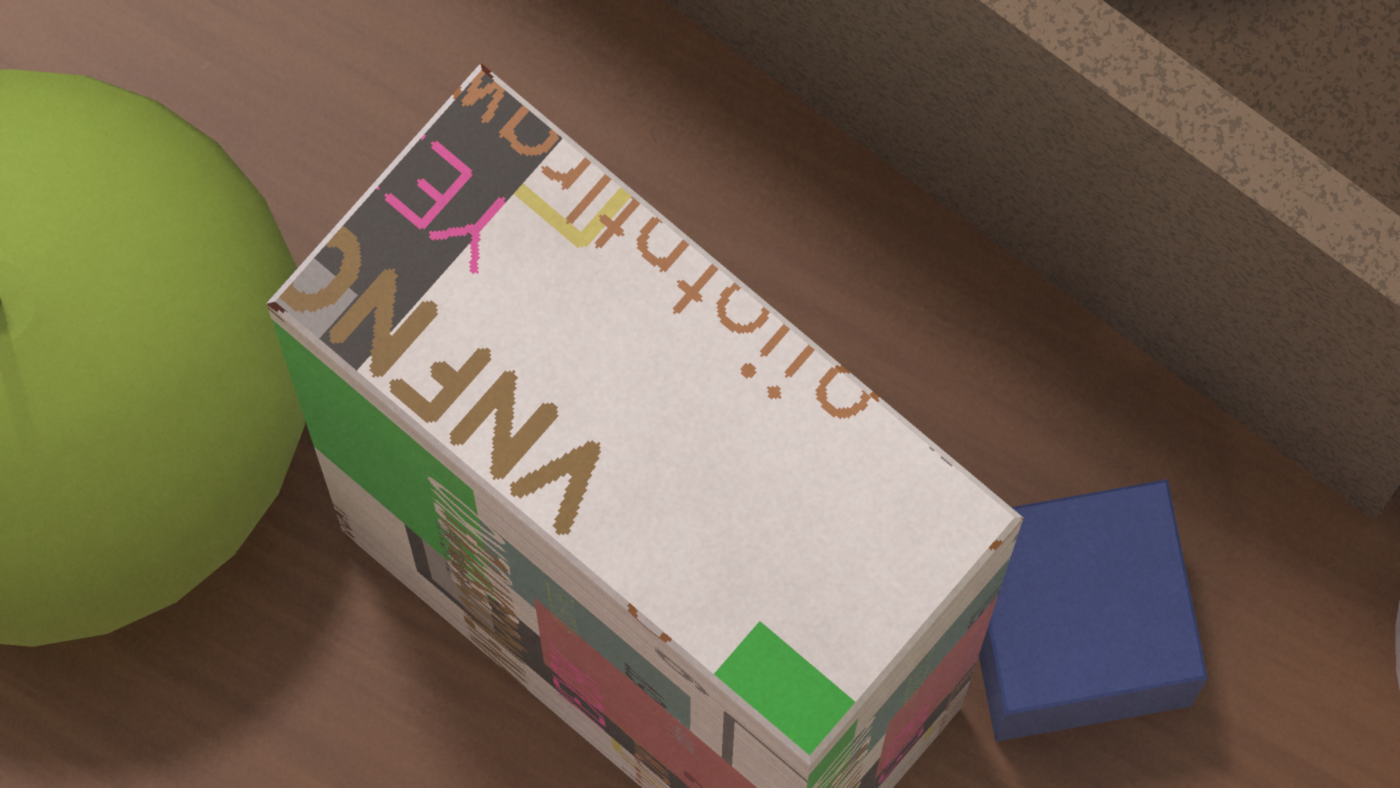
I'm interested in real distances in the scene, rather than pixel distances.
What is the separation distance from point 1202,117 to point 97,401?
0.522ft

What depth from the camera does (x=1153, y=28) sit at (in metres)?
0.908

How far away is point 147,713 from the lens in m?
0.891

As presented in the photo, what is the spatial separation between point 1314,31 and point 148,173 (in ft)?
0.612

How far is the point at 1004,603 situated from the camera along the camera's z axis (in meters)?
0.864

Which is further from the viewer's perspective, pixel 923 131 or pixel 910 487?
pixel 923 131

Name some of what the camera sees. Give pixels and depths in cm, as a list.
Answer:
- block (1092, 615): 86.4 cm

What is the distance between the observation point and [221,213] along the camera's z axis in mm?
842

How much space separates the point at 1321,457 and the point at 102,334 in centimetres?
18.5

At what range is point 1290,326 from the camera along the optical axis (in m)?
0.828

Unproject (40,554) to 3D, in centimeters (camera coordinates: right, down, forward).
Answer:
(-9.2, 2.2, 83.2)

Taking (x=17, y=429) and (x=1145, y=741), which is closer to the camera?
(x=17, y=429)

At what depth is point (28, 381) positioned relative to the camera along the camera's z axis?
2.701 ft

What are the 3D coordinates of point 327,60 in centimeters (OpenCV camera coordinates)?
(-5.7, -5.1, 91.0)

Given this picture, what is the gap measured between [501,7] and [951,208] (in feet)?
0.248

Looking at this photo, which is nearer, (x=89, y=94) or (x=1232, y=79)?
(x=89, y=94)

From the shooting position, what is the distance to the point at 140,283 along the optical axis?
829 mm

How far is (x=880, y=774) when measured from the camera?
843mm
